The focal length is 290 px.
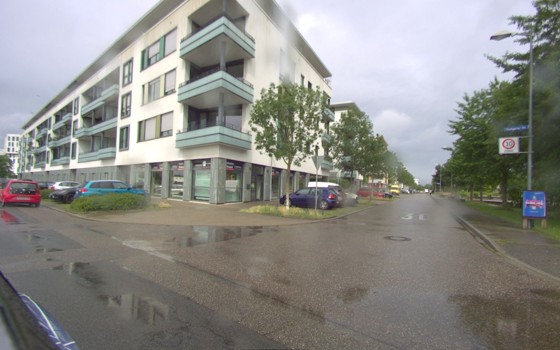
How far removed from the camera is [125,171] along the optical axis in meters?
33.6

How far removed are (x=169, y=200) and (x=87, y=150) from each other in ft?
99.3

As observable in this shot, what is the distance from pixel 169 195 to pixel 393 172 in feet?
139

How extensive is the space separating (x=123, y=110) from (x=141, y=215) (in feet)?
76.7

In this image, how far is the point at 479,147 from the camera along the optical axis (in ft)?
78.9

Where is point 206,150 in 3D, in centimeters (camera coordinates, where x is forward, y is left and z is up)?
(2057, 486, 161)

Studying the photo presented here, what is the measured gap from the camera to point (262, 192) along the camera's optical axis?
83.9 feet

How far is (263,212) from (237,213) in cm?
138

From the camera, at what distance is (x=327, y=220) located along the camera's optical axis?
13.7 m

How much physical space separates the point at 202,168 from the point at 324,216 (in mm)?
10443

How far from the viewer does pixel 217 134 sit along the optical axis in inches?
748

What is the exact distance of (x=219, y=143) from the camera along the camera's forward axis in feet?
62.1

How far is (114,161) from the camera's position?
33.5m

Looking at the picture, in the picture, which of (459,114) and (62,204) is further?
(459,114)

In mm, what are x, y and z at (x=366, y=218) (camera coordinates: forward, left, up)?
(15822, -4928, -2326)

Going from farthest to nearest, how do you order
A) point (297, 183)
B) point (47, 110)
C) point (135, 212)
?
point (47, 110) → point (297, 183) → point (135, 212)

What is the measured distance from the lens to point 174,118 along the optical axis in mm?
24134

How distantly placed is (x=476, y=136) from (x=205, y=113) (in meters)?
22.5

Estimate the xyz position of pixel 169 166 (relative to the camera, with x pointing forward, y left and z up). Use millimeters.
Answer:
(24738, 9020, 651)

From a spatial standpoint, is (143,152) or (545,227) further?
(143,152)

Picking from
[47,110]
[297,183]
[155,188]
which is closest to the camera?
[155,188]

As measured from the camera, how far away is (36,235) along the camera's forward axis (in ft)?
25.9

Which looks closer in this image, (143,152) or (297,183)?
(143,152)
